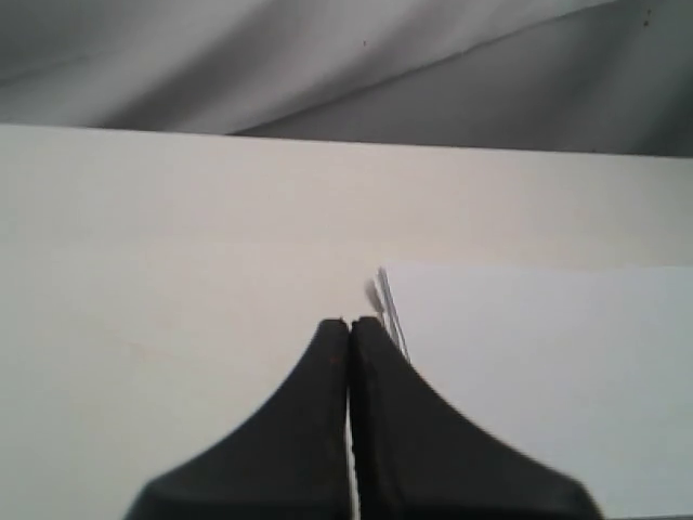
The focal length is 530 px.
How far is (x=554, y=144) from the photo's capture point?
45.67 inches

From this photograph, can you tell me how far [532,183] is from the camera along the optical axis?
670 millimetres

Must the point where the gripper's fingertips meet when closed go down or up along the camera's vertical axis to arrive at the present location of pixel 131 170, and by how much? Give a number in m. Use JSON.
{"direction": "up", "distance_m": 0.103}

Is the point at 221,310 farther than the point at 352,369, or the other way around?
the point at 221,310

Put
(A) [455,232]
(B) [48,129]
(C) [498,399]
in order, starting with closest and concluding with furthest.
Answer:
(C) [498,399], (A) [455,232], (B) [48,129]

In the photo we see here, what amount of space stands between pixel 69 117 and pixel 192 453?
77.4 centimetres

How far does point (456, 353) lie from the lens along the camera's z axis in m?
0.392

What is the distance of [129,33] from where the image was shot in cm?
85.4

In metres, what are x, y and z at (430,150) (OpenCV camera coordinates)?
(0.117, -0.117, 0.730)

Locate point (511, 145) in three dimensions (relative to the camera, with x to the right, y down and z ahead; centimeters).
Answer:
(35.6, -19.3, 114.5)

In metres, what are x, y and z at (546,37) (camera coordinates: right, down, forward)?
(0.382, -0.376, 1.021)

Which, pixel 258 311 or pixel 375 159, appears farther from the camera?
pixel 375 159

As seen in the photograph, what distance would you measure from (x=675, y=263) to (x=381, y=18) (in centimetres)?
63.3

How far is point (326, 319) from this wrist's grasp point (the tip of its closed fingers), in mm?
295

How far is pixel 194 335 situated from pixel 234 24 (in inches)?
26.01

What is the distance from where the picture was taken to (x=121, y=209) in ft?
1.686

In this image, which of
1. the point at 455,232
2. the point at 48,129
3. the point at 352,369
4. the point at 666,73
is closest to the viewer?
the point at 352,369

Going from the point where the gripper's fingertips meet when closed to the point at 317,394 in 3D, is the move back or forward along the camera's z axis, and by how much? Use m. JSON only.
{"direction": "back", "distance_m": 0.036}

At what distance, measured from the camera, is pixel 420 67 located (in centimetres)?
100.6

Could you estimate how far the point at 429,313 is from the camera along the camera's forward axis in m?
0.427

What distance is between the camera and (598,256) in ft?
1.742

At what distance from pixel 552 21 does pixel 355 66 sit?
38.0 centimetres

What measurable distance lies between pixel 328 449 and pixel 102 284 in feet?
1.308

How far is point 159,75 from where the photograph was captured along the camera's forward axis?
90.1cm

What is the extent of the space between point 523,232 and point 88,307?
0.415 metres

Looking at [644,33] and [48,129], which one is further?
[644,33]

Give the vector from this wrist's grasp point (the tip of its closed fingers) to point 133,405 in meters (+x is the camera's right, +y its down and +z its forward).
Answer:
(-0.131, 0.072, 0.209)
